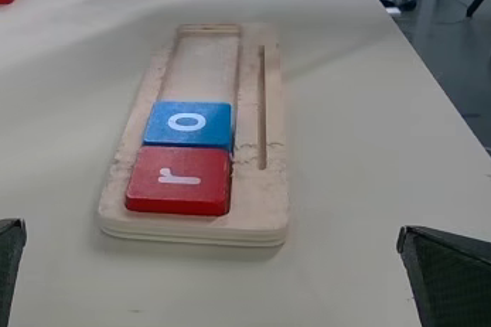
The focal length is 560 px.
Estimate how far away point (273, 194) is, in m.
0.178
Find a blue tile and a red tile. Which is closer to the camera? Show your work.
Blue tile: pixel (193, 125), depth ≈ 20.5 cm
Red tile: pixel (183, 181), depth ≈ 17.8 cm
Depths: 17.8 < 20.5
Closer: red tile
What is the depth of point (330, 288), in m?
0.156
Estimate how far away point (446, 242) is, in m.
0.088
